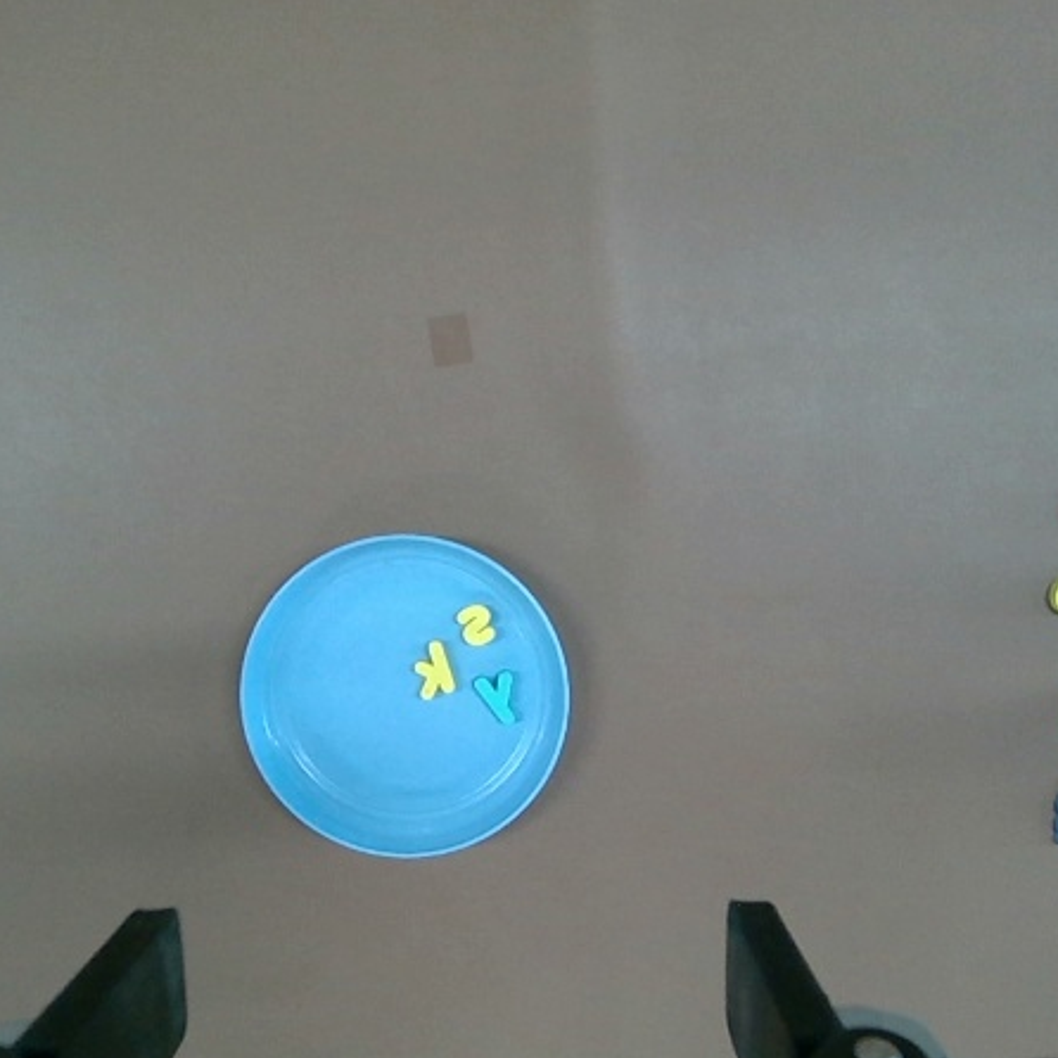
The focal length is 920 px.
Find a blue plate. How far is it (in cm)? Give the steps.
Pixel: (406, 670)
Edge pixels: (240, 696), (568, 696)
Size in the image = 568 - 240 = 328 px
Actual size: about 19.8 cm
Depth = focal length * actual size / size in the image = 920 * 19.8 / 328 = 55.5 cm
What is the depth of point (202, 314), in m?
0.551
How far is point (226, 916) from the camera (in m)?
0.590
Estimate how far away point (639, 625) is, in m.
0.574
